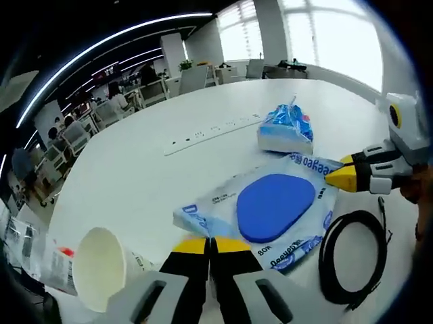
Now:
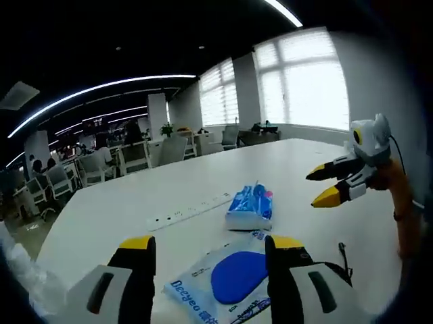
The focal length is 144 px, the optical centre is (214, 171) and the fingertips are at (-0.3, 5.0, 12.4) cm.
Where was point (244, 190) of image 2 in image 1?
[278, 109]
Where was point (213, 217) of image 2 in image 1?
[240, 137]
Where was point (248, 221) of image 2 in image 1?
[286, 141]
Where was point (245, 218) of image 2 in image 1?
[283, 136]
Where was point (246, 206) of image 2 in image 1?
[285, 120]
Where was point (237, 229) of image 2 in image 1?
[271, 150]
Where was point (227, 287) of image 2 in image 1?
[258, 220]
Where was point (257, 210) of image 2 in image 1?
[296, 127]
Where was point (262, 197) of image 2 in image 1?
[299, 119]
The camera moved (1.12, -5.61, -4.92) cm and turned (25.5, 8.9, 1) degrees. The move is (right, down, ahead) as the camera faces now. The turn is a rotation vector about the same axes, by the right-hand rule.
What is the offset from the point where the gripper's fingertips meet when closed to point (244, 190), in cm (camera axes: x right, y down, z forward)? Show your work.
Same point in image 1: (278, 109)
Lens distortion: too large to triangulate
Depth by eye ≈ 36.6 cm
Right of the camera ≈ 7.8 cm
Down from the camera ≈ 5.0 cm
From the fingertips = (right, down, depth) - fingertips = (7.8, 5.0, 36.6) - (-0.3, 5.0, 12.4) = (8.1, 0.0, 24.2) cm
Between the fingers? no
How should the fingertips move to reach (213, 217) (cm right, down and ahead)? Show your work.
Same point in image 1: (240, 137)
Lens distortion: too large to triangulate
Depth by eye ≈ 35.9 cm
Right of the camera ≈ -0.3 cm
Down from the camera ≈ 12.0 cm
From the fingertips = (right, down, depth) - fingertips = (-0.3, 12.0, 35.9) - (-0.3, 5.0, 12.4) = (0.0, 7.0, 23.5) cm
Between the fingers? no
